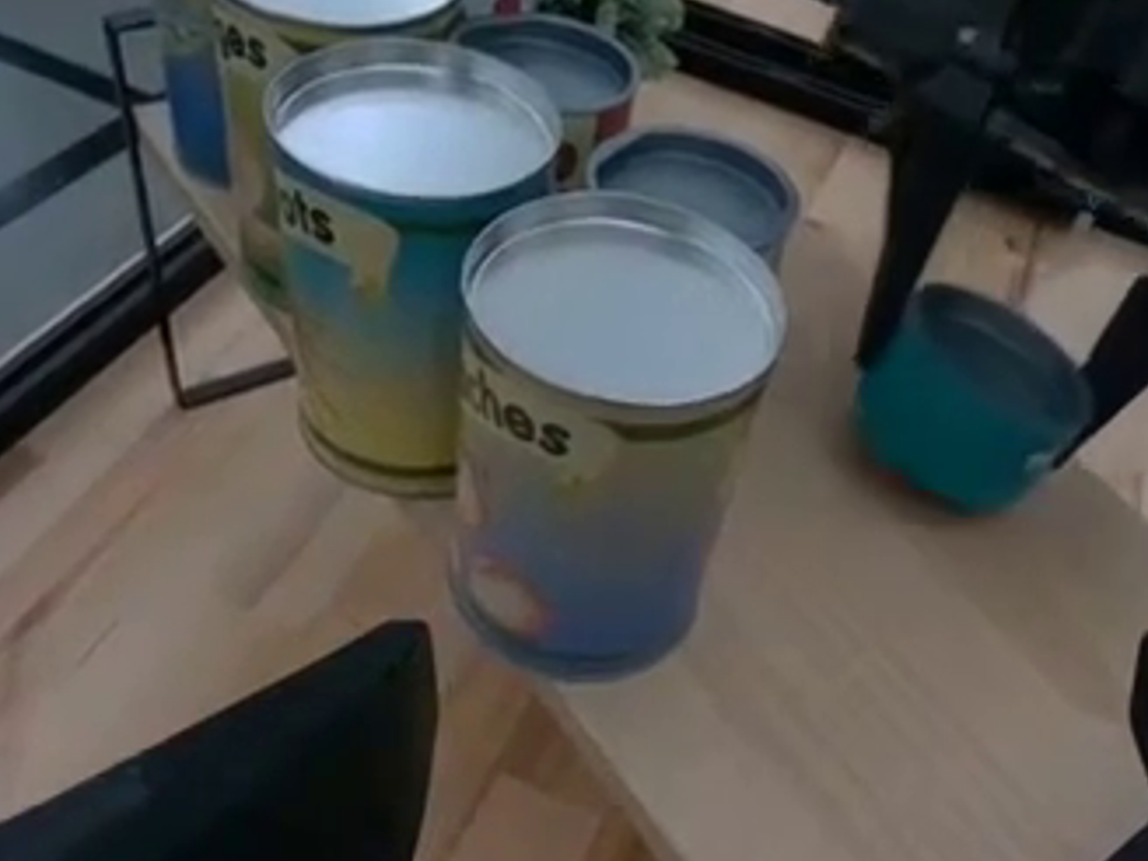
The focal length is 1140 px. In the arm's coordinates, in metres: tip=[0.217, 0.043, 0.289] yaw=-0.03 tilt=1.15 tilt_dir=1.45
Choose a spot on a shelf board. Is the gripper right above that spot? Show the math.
Shelf board: pixel (876, 726)
Spot straight below the gripper: below the picture
Error right in the picture ≈ 0.064 m
Error up in the picture ≈ 0.104 m
Picture right, in the arm's axes = (cos(yaw), sin(yaw)) = (cos(-0.03), sin(-0.03)) = (1.000, -0.030)
Picture up, in the arm's axes = (-sin(yaw), cos(yaw)) = (0.030, 1.000)
Move = error right · picture right + error up · picture up = 0.064 · (1.000, -0.030) + 0.104 · (0.030, 1.000) = (0.067, 0.102) m
Goal = tip + move = (0.217, 0.043) + (0.067, 0.102) = (0.284, 0.145) m
Distance to move = √(0.067² + 0.102²) = 0.122 m
Lined up (within 0.02 m)? 0.122 ≥ 0.02, so no
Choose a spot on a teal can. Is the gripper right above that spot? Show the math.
Teal can: pixel (971, 407)
Spot straight below the gripper: below the picture
Error right in the picture ≈ 0.086 m
Error up in the picture ≈ 0.186 m
Picture right, in the arm's axes = (cos(yaw), sin(yaw)) = (cos(-0.03), sin(-0.03)) = (1.000, -0.030)
Picture up, in the arm's axes = (-sin(yaw), cos(yaw)) = (0.030, 1.000)
Move = error right · picture right + error up · picture up = 0.086 · (1.000, -0.030) + 0.186 · (0.030, 1.000) = (0.092, 0.183) m
Goal = tip + move = (0.217, 0.043) + (0.092, 0.183) = (0.309, 0.226) m
Distance to move = √(0.092² + 0.183²) = 0.205 m
Lined up (within 0.02 m)? 0.205 ≥ 0.02, so no
